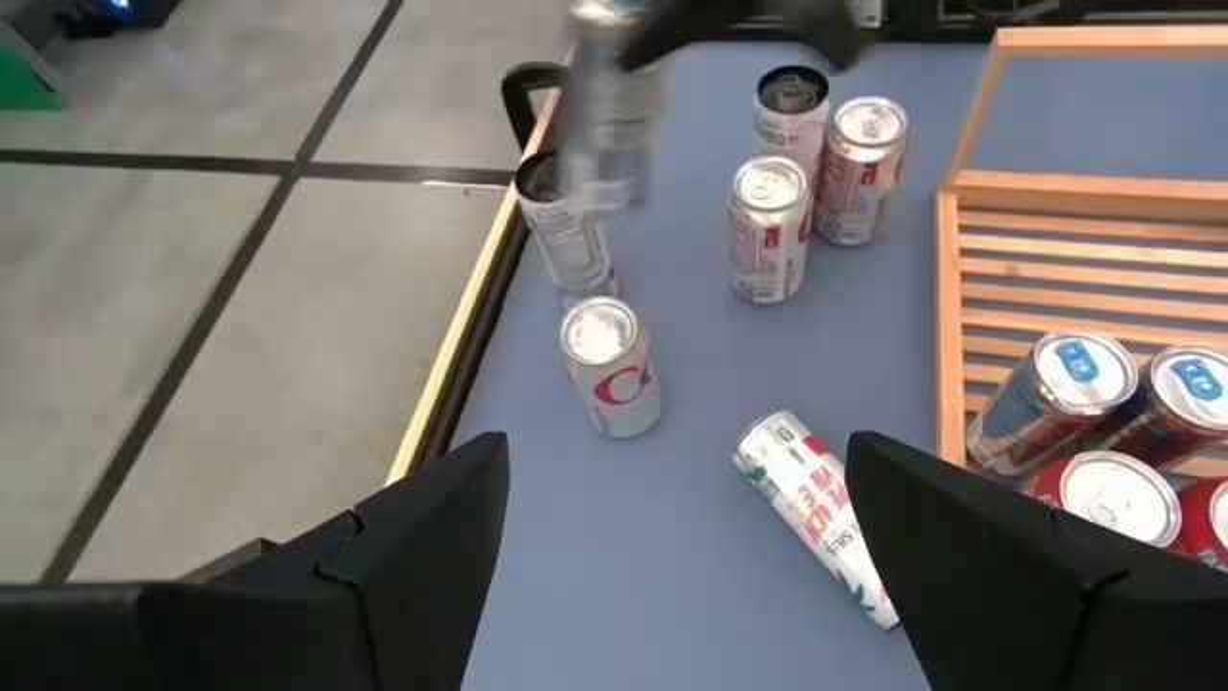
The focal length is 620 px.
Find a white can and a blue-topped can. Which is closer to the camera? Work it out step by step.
White can: pixel (603, 336), depth ≈ 42.8 cm
Blue-topped can: pixel (1071, 381), depth ≈ 35.8 cm
Depths: 35.8 < 42.8
Closer to the camera: blue-topped can
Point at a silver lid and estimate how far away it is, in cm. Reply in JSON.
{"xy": [1119, 496], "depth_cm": 33.5}
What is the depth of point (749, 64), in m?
0.797
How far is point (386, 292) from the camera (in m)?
1.665
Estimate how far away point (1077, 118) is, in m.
0.637
